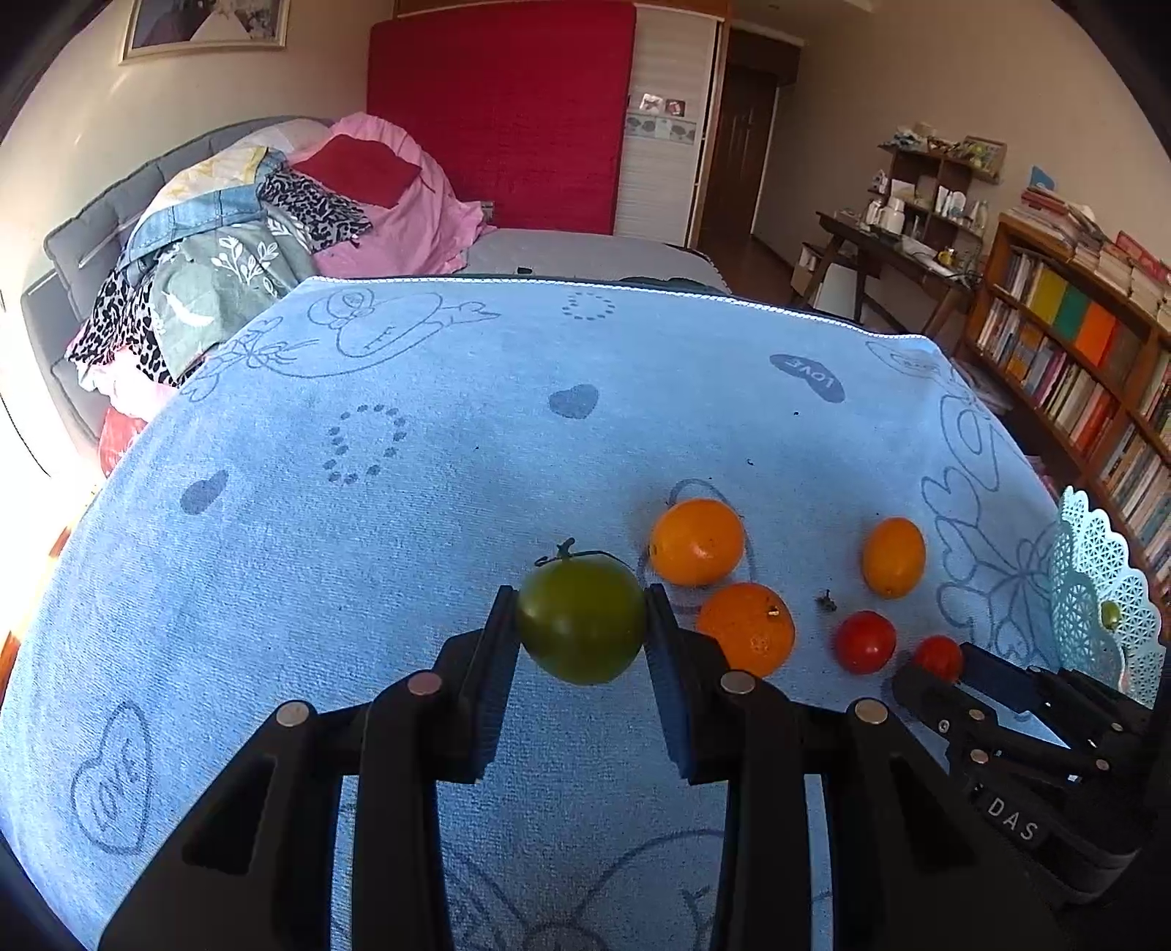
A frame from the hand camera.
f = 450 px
Suppose a caption reads 'the green tomato @ x=582, y=626 appears on the right side of the loose tomato stem @ x=828, y=602'. Is the caption in error?
a: no b: yes
b
Suppose you list the objects from nearest to farthest relative to the camera. Is the green tomato @ x=582, y=626 listed later than the loose tomato stem @ x=828, y=602?
a: yes b: no
b
Suppose another picture is butted against this photo's left edge. Is the loose tomato stem @ x=828, y=602 nearer that shared border than the opposite edge?
a: no b: yes
a
